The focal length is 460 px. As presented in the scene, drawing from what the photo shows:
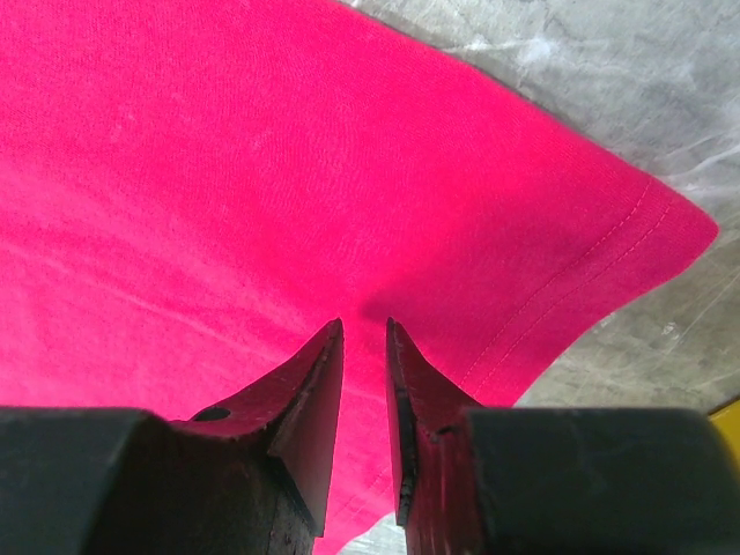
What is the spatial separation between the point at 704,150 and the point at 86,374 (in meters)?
0.256

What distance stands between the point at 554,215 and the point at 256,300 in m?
0.108

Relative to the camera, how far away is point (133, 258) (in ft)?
0.561

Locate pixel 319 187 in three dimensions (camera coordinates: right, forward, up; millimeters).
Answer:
(-18, 141, 27)

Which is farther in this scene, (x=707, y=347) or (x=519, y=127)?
(x=707, y=347)

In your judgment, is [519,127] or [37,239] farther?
[37,239]

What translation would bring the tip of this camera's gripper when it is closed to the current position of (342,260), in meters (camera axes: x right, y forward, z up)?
(-0.007, 0.007, 0.023)

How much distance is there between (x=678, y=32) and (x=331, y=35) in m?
0.083

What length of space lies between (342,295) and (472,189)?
0.061 metres

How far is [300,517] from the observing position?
0.091 meters

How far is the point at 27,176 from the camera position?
155 millimetres

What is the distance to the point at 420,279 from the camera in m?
0.155

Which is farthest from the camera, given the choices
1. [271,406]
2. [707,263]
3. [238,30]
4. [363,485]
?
[363,485]

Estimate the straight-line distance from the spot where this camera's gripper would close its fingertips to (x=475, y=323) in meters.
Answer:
0.042

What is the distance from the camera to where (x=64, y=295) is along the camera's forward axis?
18.4 centimetres

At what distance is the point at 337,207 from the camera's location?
14.4 cm

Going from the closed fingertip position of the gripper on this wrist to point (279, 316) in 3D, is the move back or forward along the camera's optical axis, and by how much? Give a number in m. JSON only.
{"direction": "forward", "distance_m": 0.025}

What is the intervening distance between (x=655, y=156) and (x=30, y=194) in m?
0.203

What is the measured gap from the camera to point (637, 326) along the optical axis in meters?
0.157

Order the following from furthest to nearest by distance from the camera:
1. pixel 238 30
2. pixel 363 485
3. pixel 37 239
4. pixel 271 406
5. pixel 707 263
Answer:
pixel 363 485 → pixel 37 239 → pixel 707 263 → pixel 238 30 → pixel 271 406

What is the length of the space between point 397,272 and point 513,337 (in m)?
0.048

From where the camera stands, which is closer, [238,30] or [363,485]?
[238,30]

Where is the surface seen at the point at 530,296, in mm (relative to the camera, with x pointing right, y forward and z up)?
(50, 151, -7)

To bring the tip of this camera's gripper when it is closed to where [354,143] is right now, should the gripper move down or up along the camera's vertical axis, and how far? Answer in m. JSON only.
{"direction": "up", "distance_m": 0.056}

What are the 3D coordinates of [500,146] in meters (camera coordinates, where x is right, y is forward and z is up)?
(0.033, 0.123, 0.035)

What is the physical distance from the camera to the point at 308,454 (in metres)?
0.099

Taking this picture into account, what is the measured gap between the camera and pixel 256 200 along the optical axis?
147 mm
